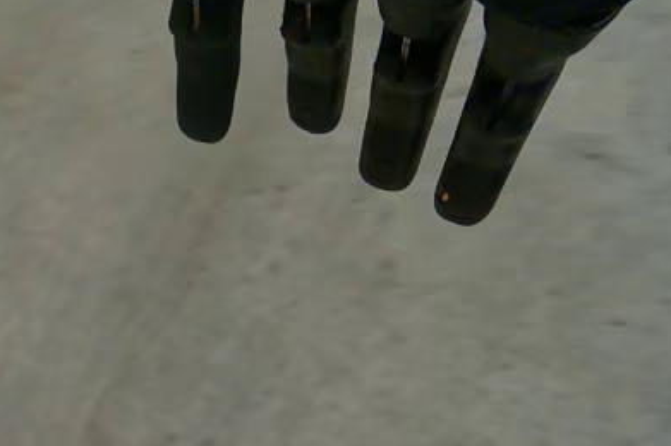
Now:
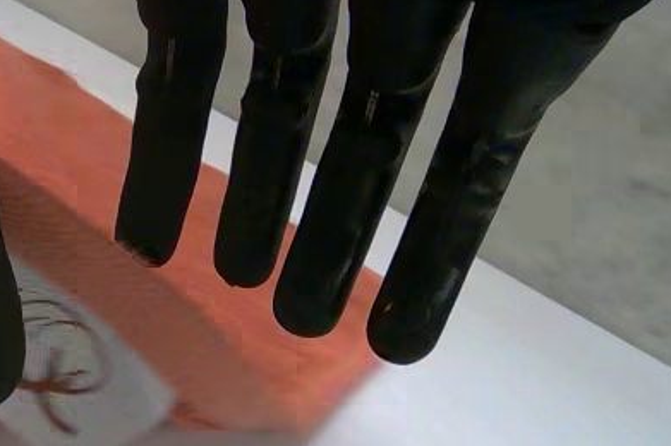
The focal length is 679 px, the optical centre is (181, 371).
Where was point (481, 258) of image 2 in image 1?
out of view
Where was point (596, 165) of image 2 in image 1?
out of view
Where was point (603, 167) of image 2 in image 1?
out of view
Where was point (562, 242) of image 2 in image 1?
out of view
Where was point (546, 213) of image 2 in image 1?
out of view
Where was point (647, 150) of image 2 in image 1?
out of view
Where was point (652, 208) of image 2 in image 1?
out of view
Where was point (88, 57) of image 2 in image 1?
out of view
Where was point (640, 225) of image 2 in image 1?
out of view
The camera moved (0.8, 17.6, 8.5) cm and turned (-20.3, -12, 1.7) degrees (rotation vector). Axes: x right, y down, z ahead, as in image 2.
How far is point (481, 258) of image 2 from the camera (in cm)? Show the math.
Same point in image 1: out of view, so can't triangulate
Depth by eye ≈ 60.2 cm
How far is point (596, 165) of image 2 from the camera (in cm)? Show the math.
Same point in image 1: out of view, so can't triangulate
Depth by eye ≈ 53.8 cm
